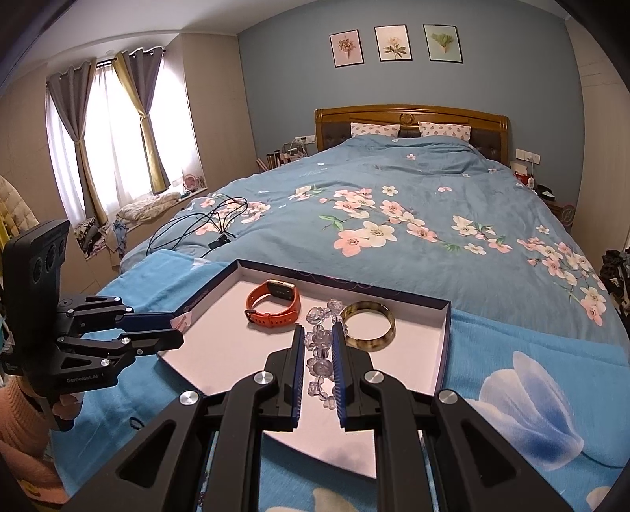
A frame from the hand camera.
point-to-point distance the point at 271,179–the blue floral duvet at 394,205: 75.7 cm.
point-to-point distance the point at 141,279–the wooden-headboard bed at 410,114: 214.1 cm.
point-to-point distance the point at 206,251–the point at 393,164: 103.3 cm.
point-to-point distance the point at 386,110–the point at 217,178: 185.4 cm.
